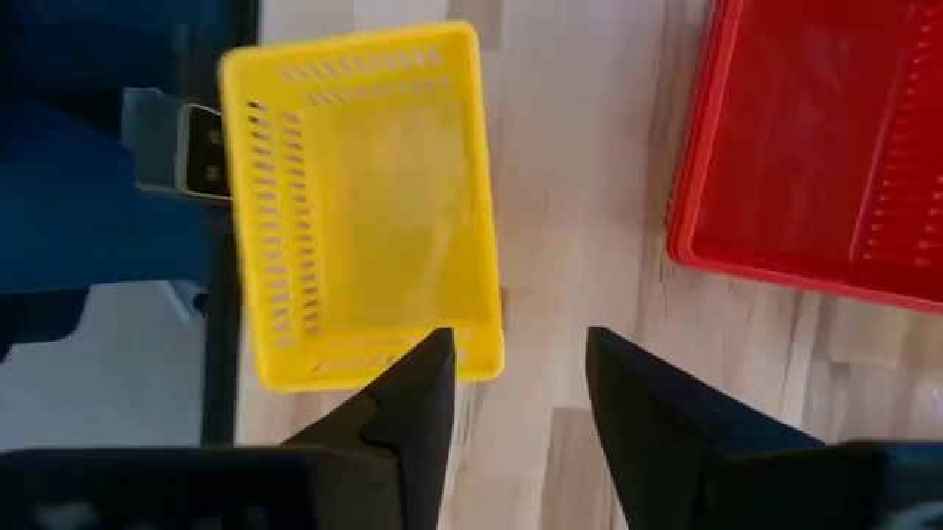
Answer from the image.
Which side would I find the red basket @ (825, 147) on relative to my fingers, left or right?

right

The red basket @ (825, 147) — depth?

approximately 24.7 centimeters

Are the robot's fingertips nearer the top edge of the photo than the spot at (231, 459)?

yes

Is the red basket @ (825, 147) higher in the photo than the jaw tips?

yes

